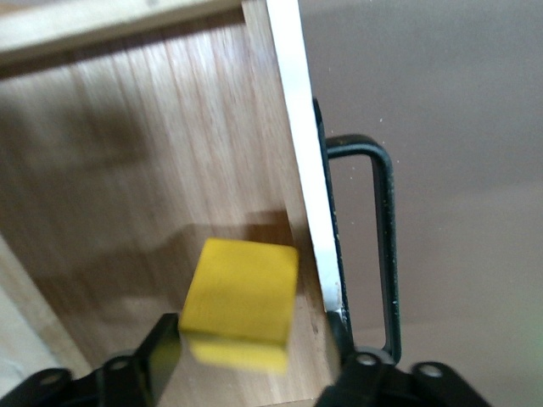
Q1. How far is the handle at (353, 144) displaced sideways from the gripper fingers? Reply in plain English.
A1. Just about 0.047 m right.

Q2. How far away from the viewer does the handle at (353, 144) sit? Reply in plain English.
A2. I'd say 0.150 m.

